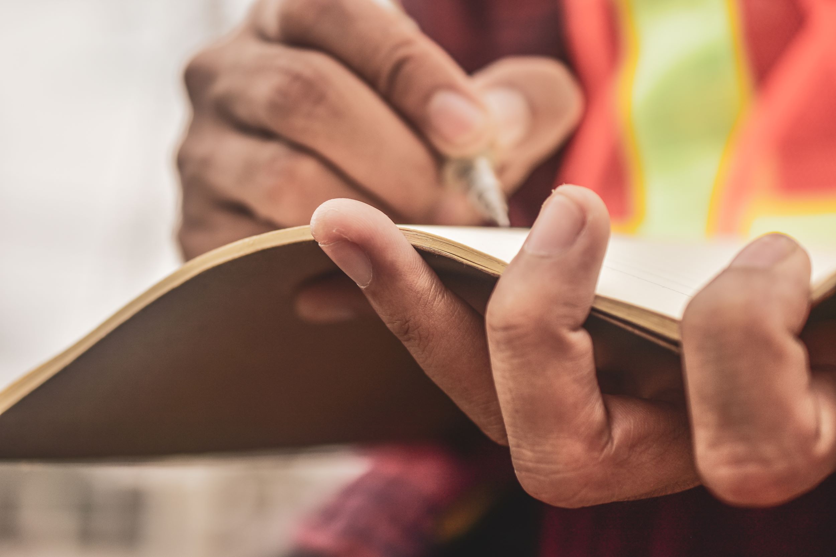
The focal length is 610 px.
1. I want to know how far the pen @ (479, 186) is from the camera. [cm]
12.6 cm
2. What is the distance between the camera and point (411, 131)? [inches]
5.1 in
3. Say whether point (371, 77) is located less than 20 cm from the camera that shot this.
yes
